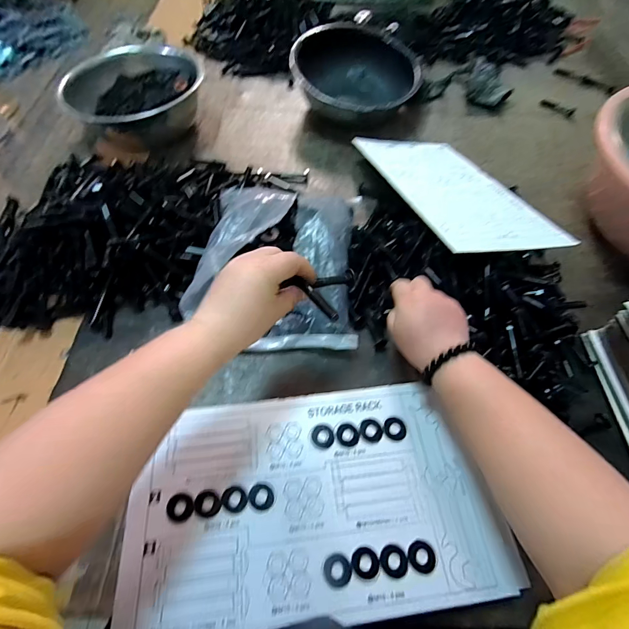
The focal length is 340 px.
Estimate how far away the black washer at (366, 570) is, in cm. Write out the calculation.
Endpoints: (365, 547), (365, 579)
Actual size ≈ 2.8 cm
Size in the image = 579 - 547 = 32 px
Distance = focal length * actual size / size in the image = 340 * 2.8 / 32 = 29.7 cm
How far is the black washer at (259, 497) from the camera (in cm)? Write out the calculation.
Endpoints: (261, 483), (261, 511)
Actual size ≈ 2.6 cm
Size in the image = 511 - 483 = 28 px
Distance = focal length * actual size / size in the image = 340 * 2.6 / 28 = 31.6 cm
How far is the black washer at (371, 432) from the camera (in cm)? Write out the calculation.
Endpoints: (371, 419), (371, 443)
Actual size ≈ 2.5 cm
Size in the image = 443 - 419 = 24 px
Distance = focal length * actual size / size in the image = 340 * 2.5 / 24 = 35.4 cm
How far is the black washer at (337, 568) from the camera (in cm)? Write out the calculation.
Endpoints: (337, 553), (337, 588)
Actual size ≈ 3.0 cm
Size in the image = 588 - 553 = 35 px
Distance = focal length * actual size / size in the image = 340 * 3.0 / 35 = 29.1 cm
